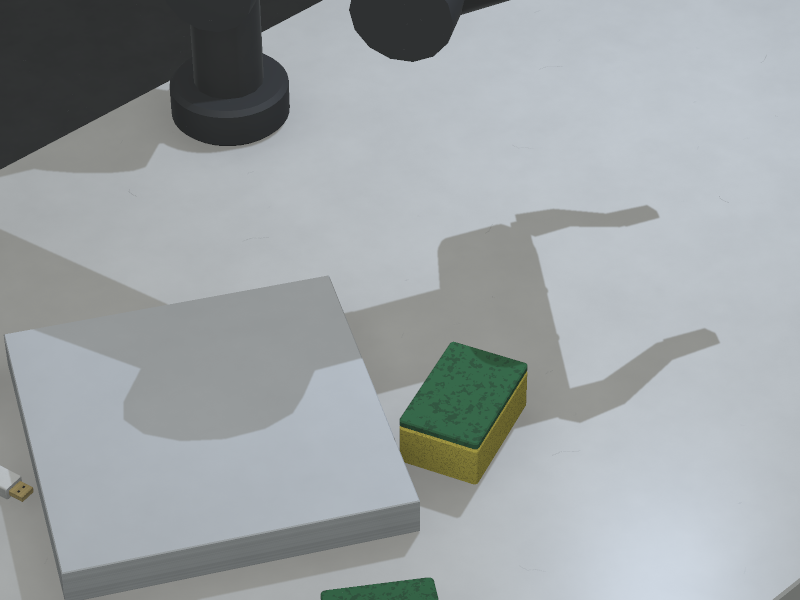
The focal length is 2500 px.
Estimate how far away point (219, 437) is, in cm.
171.2
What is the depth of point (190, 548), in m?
1.634
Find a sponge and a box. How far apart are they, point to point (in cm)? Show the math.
Sponge: pixel (463, 412), depth ~ 171.4 cm
Box: pixel (206, 438), depth ~ 171.1 cm
Gap in the image plane ~ 17.7 cm
Depth gap = 171.4 - 171.1 = 0.3 cm
Distance = sqrt(gap in the image plane**2 + depth gap**2) = sqrt(17.7**2 + 0.3**2) = 17.7 cm
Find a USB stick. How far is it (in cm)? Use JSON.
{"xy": [13, 485], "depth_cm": 170.8}
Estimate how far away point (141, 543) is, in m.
1.636
